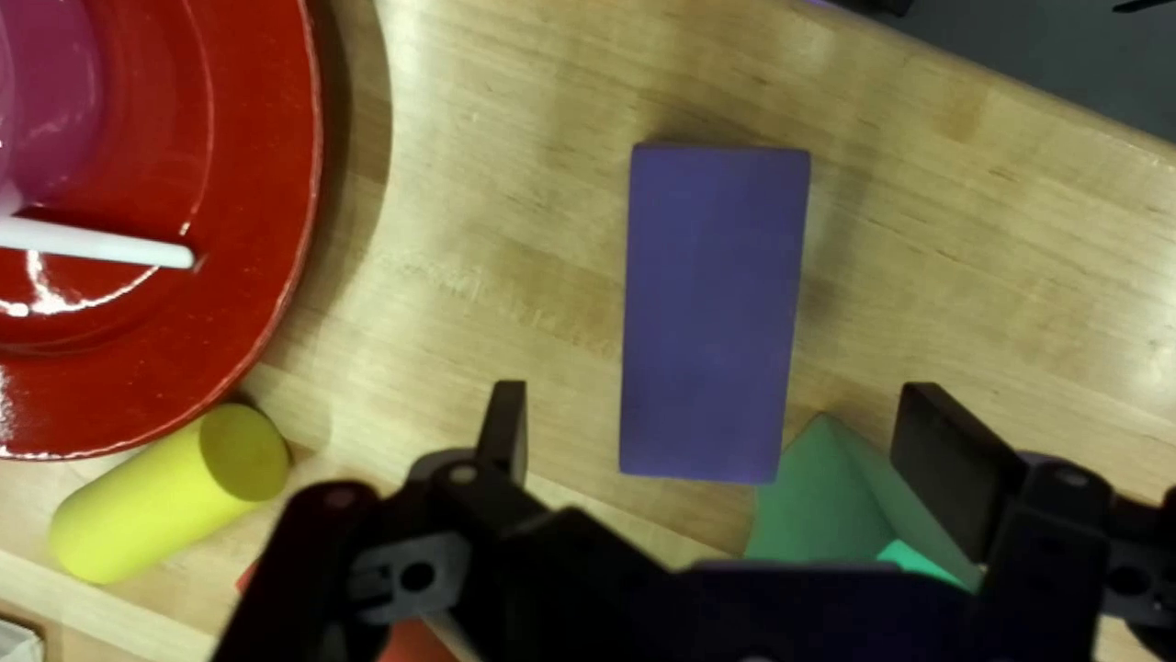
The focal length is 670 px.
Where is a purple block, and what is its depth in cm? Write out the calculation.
Position in the image: (712, 313)
Edge pixels: (705, 480), (721, 147)
Size in the image = √((721 - 705)² + (480 - 147)²) = 333 px
Actual size ≈ 7.4 cm
Depth = focal length × actual size / size in the image = 670 × 7.4 / 333 = 14.9 cm
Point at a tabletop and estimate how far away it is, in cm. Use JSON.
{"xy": [505, 211], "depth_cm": 22.1}
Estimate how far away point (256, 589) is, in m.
0.09
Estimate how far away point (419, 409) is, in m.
0.24
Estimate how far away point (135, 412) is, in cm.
23.2
